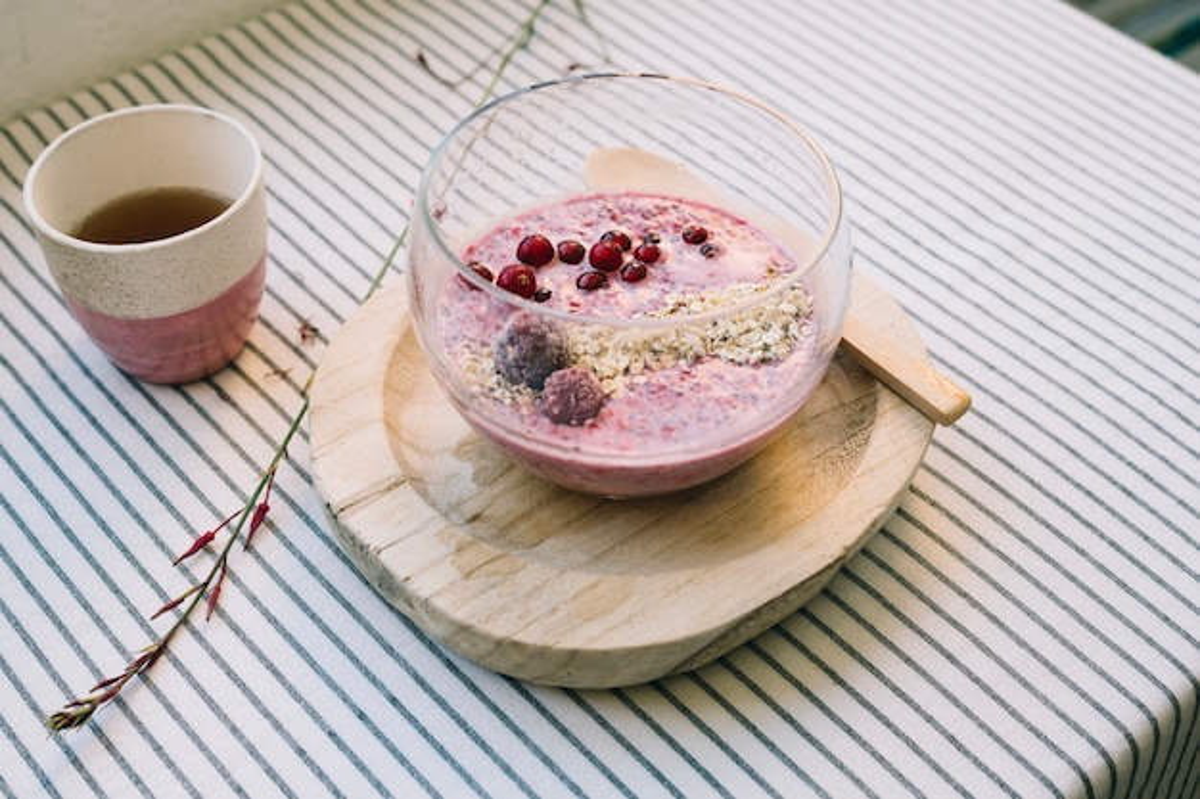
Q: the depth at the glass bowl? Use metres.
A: 0.604 m
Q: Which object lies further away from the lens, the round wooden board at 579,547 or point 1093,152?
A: point 1093,152
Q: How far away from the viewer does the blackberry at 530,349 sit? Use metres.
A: 0.555 m
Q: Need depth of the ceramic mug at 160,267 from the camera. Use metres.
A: 0.606 m
